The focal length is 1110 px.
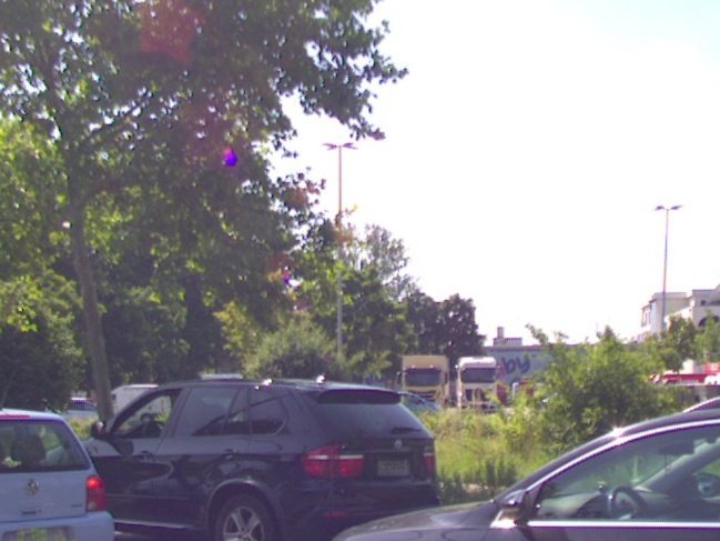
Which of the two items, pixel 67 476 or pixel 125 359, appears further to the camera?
pixel 125 359

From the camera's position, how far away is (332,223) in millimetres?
18859

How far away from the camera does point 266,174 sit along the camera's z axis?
55.2ft

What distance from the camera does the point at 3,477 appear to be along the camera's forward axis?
25.5 feet

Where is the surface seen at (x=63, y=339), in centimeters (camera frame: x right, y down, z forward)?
(-962, 219, 3570)

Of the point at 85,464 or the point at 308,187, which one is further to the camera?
the point at 308,187

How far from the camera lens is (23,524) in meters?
7.81

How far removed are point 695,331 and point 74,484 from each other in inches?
2253

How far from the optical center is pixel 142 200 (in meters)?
20.2

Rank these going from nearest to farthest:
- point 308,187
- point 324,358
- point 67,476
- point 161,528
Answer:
point 67,476
point 161,528
point 308,187
point 324,358

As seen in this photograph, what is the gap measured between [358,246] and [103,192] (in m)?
4.32

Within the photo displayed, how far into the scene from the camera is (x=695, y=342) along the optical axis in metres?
62.7

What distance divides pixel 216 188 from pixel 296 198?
1.83m

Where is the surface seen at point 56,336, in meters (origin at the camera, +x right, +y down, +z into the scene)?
(-9.64, 2.02, 34.78)

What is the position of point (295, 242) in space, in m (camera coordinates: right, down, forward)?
(-1.06, -0.41, 18.18)

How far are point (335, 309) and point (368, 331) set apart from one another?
35.3 meters

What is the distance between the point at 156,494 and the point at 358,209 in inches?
372

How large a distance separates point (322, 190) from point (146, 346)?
55.8m

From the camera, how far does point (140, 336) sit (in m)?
71.6

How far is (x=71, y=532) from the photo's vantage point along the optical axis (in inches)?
316

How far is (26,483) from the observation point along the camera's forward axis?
788cm

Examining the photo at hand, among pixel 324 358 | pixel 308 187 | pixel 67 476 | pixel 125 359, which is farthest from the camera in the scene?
pixel 125 359

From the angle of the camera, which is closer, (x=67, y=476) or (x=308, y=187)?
(x=67, y=476)
